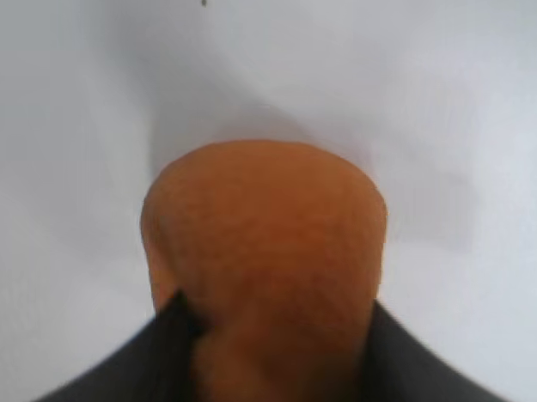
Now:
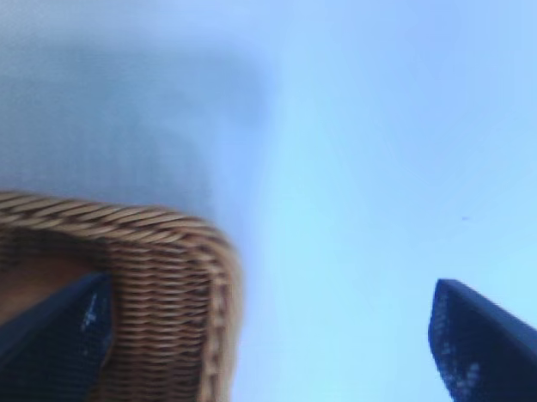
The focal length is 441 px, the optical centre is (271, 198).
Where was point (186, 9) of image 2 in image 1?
out of view
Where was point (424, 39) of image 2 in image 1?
out of view
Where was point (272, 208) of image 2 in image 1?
out of view
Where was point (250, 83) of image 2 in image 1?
out of view
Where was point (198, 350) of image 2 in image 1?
out of view
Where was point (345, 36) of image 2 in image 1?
out of view
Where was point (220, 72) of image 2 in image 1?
out of view
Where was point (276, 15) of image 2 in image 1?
out of view
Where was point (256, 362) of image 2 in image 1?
out of view
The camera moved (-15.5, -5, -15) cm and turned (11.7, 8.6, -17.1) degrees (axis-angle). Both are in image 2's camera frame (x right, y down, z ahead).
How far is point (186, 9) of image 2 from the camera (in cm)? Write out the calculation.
Match in image 1: out of view, so can't triangulate
Estimated depth: about 27.7 cm
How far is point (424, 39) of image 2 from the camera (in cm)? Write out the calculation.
Match in image 1: out of view, so can't triangulate
Estimated depth: about 28.6 cm
